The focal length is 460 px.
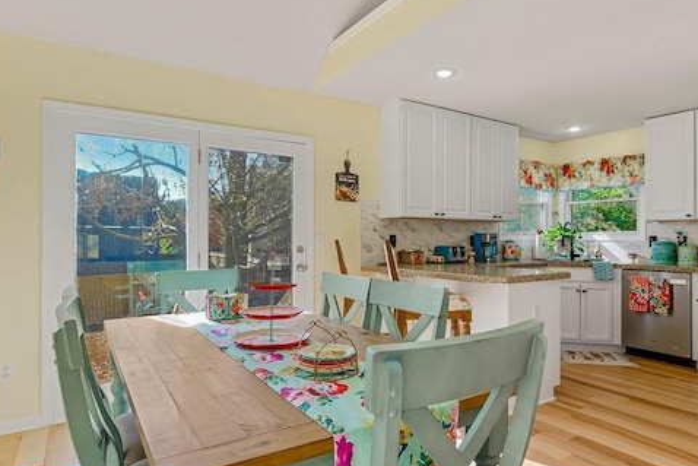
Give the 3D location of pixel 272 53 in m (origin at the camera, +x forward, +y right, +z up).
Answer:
(3.10, -0.51, 1.19)

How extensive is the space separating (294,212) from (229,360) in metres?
2.35

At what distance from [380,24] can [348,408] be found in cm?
242

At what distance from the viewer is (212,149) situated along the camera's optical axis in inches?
132

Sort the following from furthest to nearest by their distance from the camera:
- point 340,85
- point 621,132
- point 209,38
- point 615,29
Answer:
point 621,132 → point 340,85 → point 209,38 → point 615,29

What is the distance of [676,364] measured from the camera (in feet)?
13.1

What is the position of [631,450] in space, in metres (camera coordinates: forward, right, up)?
(2.38, 1.47, -1.13)

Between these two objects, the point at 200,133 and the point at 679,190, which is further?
the point at 679,190

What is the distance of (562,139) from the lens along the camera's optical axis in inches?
210

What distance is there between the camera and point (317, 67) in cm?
342

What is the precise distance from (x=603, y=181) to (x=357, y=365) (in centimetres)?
464

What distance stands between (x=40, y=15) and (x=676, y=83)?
4.10 metres

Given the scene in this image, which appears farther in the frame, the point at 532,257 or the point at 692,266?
the point at 532,257

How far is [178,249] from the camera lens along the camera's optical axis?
3.22 m

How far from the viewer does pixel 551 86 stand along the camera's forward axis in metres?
3.40

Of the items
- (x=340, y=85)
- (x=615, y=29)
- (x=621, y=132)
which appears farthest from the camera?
(x=621, y=132)

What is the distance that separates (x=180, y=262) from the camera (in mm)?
3231

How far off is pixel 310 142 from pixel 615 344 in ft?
11.1

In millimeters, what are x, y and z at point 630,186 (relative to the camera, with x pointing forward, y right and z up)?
(4777, 2935, 488)

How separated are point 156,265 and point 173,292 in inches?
34.5

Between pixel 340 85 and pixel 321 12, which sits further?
pixel 340 85

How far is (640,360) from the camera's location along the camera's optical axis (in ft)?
13.6

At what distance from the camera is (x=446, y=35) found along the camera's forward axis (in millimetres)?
2566
